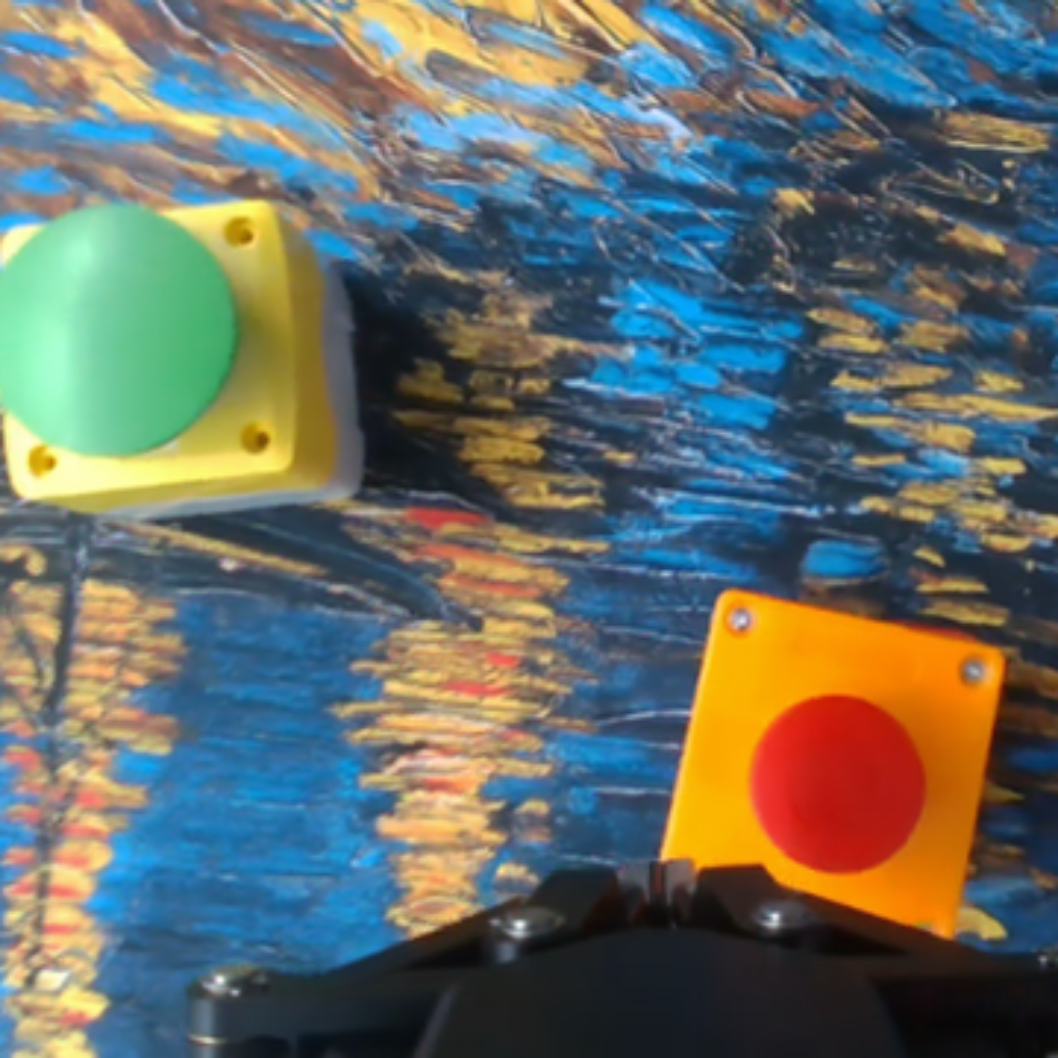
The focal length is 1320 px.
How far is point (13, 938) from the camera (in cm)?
38.3
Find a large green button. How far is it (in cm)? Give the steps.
Pixel: (107, 321)
Edge pixels: (22, 419), (199, 243)
Apparent size = sqrt((199 - 22)^2 + (419 - 243)^2) = 250 px
True size ≈ 5.8 cm
Distance = focal length * true size / apparent size = 1320 * 5.8 / 250 = 30.6 cm
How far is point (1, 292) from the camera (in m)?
0.314
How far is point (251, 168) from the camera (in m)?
0.404
